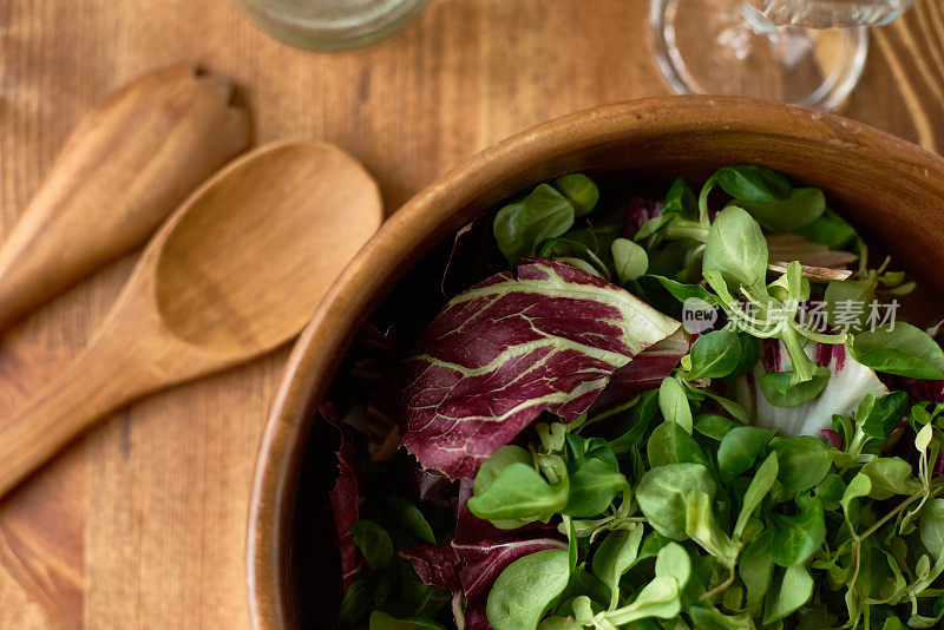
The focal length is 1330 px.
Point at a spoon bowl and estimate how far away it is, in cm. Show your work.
Location: (261, 247)
Edge pixels: (171, 332), (355, 162)
Size in pixels = √((355 - 171)² + (332 - 162)²) = 251 px
True size ≈ 9.3 cm
Distance from the camera = focal length · true size / size in pixels = 1330 · 9.3 / 251 = 49.3 cm
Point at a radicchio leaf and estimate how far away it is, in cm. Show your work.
Location: (517, 359)
Edge pixels: (404, 427), (630, 295)
Size in pixels = √((630 - 404)² + (427 - 295)²) = 262 px
True size ≈ 8.1 cm
Distance from the camera = focal length · true size / size in pixels = 1330 · 8.1 / 262 = 41.1 cm
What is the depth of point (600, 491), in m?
0.389
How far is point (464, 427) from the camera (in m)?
0.400
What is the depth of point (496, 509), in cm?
38.0
